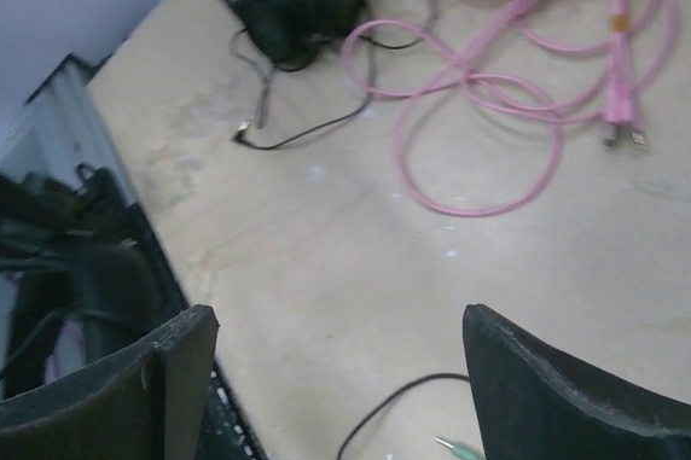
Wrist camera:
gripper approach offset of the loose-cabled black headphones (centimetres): 38.2
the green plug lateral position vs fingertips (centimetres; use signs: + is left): -8.9
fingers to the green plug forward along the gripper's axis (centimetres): 4.6
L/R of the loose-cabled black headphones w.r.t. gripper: left
